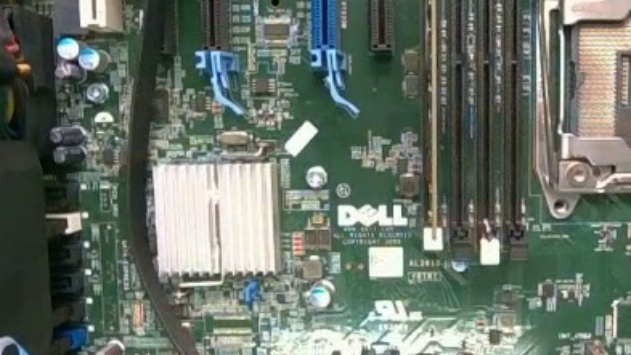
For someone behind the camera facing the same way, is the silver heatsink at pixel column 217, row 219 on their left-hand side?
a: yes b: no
a
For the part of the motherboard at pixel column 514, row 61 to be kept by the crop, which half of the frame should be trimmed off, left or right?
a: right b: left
b
